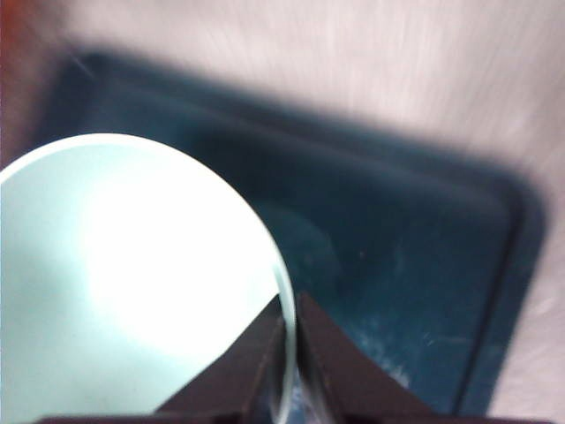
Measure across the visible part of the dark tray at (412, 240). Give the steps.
True size ~ 23.7 cm
Edges: (125, 59), (515, 319)
Apparent size = sqrt((515 - 125)**2 + (319 - 59)**2) = 469 px
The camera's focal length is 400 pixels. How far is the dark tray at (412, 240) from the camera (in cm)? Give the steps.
Depth = focal length * true size / apparent size = 400 * 23.7 / 469 = 20.2 cm
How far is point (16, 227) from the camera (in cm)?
13.9
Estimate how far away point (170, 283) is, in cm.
16.7
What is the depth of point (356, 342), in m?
0.19
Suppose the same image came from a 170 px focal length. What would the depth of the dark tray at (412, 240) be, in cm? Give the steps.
Depth = focal length * true size / apparent size = 170 * 23.7 / 469 = 8.6 cm
